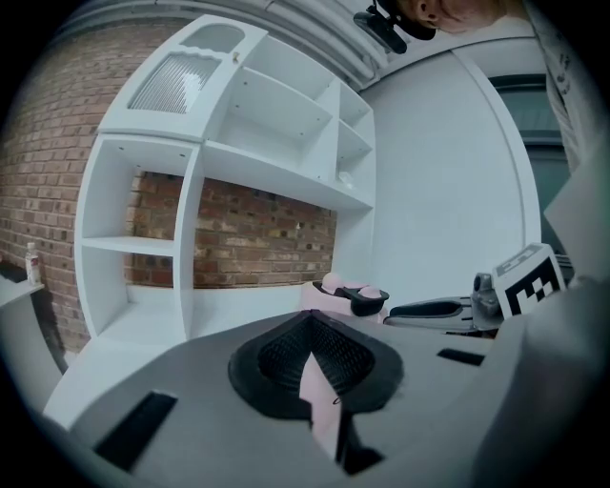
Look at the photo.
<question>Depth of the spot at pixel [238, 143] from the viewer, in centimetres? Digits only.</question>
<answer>48.9</answer>
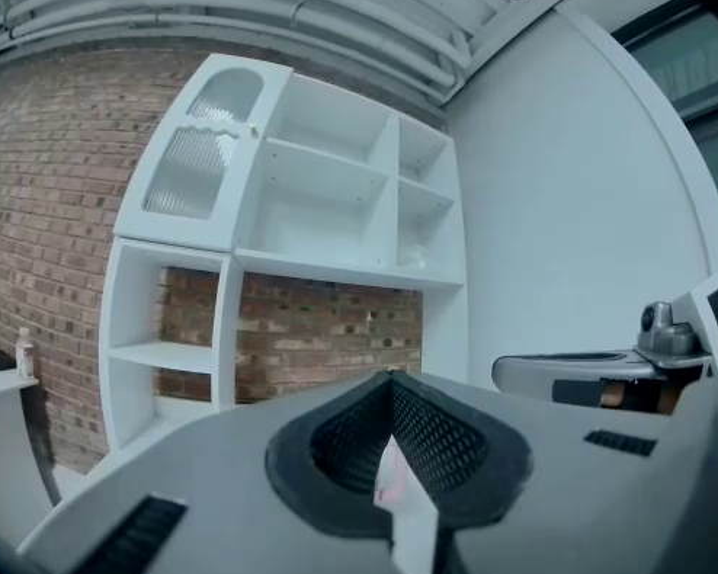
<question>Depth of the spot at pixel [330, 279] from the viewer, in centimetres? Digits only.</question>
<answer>73.0</answer>
